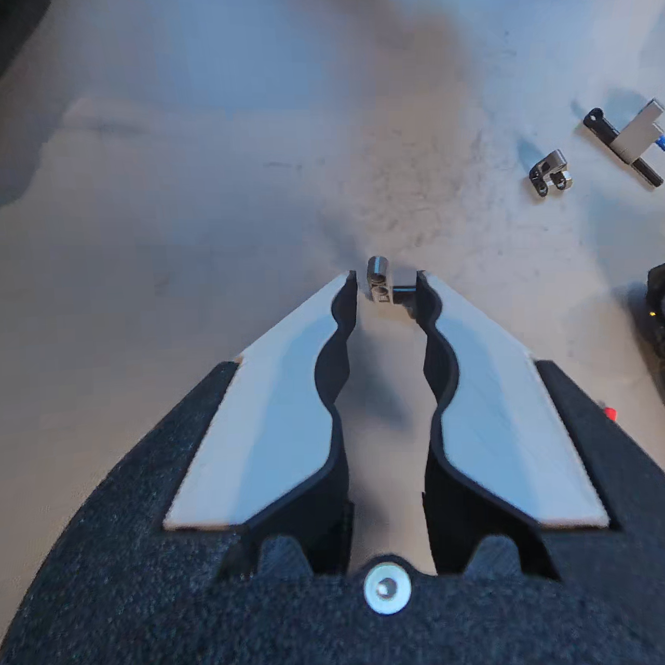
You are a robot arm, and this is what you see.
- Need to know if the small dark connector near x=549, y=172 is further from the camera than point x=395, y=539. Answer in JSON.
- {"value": true}
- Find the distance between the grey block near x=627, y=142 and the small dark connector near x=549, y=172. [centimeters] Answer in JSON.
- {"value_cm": 5.8}
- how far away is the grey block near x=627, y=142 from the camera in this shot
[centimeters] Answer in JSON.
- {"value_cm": 19.5}
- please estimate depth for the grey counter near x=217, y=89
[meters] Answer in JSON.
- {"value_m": 0.189}
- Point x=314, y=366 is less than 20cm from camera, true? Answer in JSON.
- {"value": true}
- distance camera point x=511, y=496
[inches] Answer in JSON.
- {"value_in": 2.5}
